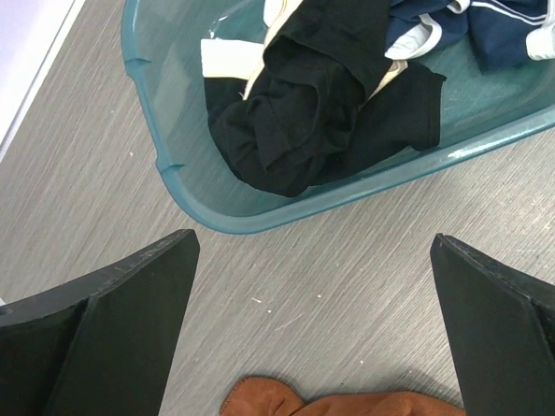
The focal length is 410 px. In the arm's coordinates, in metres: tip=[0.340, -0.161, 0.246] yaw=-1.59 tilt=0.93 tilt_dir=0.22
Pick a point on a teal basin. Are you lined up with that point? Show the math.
Teal basin: pixel (193, 4)
Spot straight below the gripper: (389, 217)
Offset right in the picture ≈ -0.176 m
Offset up in the picture ≈ 0.199 m
Picture right, in the arm's axes = (cos(yaw), sin(yaw)) = (cos(-1.59), sin(-1.59)) = (-0.019, -1.000)
Picture up, in the arm's axes = (-sin(yaw), cos(yaw)) = (1.000, -0.019)
Move = offset right × picture right + offset up × picture up = -0.176 × (-0.019, -1.000) + 0.199 × (1.000, -0.019) = (0.202, 0.172) m
New position = tip + move = (0.340, -0.161) + (0.202, 0.172) = (0.542, 0.011) m
Length of the move = √(0.202² + 0.172²) = 0.265 m
Lined up (within 0.02 m)? 0.265 ≥ 0.02, so no
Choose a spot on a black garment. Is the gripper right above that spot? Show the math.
Black garment: pixel (300, 136)
Spot straight below the gripper: (389, 217)
Offset right in the picture ≈ -0.047 m
Offset up in the picture ≈ 0.059 m
Picture right, in the arm's axes = (cos(yaw), sin(yaw)) = (cos(-1.59), sin(-1.59)) = (-0.019, -1.000)
Picture up, in the arm's axes = (-sin(yaw), cos(yaw)) = (1.000, -0.019)
Move = offset right × picture right + offset up × picture up = -0.047 × (-0.019, -1.000) + 0.059 × (1.000, -0.019) = (0.060, 0.046) m
New position = tip + move = (0.340, -0.161) + (0.060, 0.046) = (0.400, -0.115) m
Length of the move = √(0.060² + 0.046²) = 0.076 m
Lined up (within 0.02 m)? 0.076 ≥ 0.02, so no
